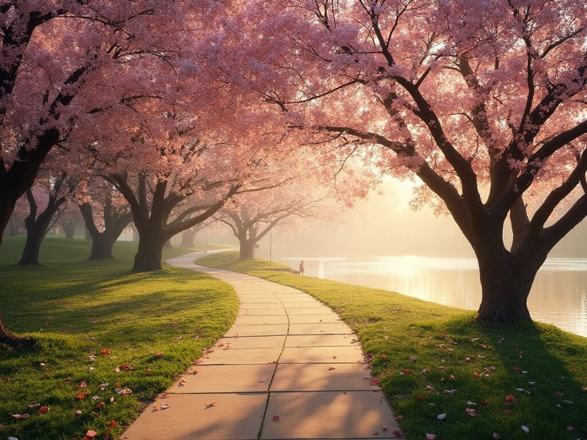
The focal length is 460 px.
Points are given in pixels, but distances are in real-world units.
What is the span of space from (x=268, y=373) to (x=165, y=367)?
1.49m

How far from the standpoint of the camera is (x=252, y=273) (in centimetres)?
2595

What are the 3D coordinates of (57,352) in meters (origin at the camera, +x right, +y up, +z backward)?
(-3.86, -2.16, -7.47)

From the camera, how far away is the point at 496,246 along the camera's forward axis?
982 cm

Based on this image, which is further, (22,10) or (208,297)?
(208,297)

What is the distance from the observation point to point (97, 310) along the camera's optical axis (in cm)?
1223

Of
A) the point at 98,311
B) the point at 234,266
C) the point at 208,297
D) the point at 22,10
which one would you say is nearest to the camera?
the point at 22,10

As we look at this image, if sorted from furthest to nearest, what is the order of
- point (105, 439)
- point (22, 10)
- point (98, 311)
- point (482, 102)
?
point (98, 311)
point (482, 102)
point (22, 10)
point (105, 439)

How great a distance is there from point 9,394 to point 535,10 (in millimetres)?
10350

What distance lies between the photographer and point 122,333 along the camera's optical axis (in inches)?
367

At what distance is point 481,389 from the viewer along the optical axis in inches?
227

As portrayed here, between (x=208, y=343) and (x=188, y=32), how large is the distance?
22.5 feet

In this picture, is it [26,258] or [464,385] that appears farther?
[26,258]

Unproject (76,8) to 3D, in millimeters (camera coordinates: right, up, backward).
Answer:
(-3991, 3896, -8430)

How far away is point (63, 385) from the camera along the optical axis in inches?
232

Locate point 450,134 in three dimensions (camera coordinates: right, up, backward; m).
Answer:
(3.68, 2.01, -10.76)

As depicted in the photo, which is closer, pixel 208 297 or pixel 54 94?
pixel 54 94

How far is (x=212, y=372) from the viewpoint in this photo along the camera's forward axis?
6.56 m

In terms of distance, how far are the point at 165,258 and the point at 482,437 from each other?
140 ft

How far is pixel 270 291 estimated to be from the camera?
16688 millimetres

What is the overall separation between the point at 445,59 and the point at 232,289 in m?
11.4

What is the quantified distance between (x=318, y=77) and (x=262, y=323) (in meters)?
5.44

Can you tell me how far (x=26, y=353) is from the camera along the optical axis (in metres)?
7.39
